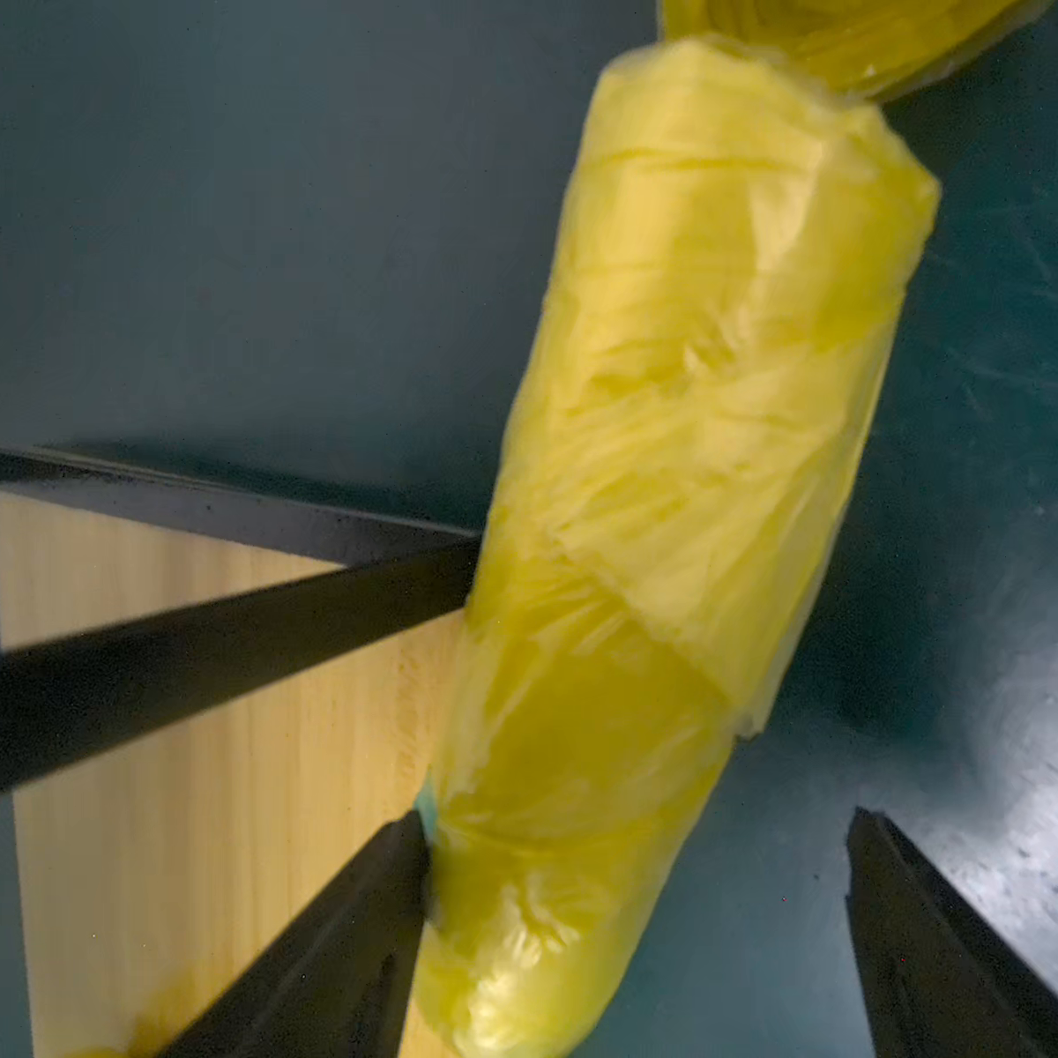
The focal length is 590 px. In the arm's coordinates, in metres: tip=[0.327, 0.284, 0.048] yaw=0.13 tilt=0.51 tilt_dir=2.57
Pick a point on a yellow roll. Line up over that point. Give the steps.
Yellow roll: at (689, 414)
Where the gripper would land: (621, 858)
Offset right in the picture ≈ 0.012 m
Offset up in the picture ≈ 0.065 m
Picture right, in the arm's axes = (cos(yaw), sin(yaw)) = (cos(0.13), sin(0.13)) = (0.992, 0.130)
Picture up, in the arm's axes = (-sin(yaw), cos(yaw)) = (-0.130, 0.992)
Move = offset right · picture right + offset up · picture up = 0.012 · (0.992, 0.130) + 0.065 · (-0.130, 0.992) = (0.003, 0.066) m
New position = tip + move = (0.327, 0.284) + (0.003, 0.066) = (0.330, 0.350) m
Length of the move = √(0.003² + 0.066²) = 0.066 m
Already lined up (within 0.02 m)? 0.066 ≥ 0.02, so no
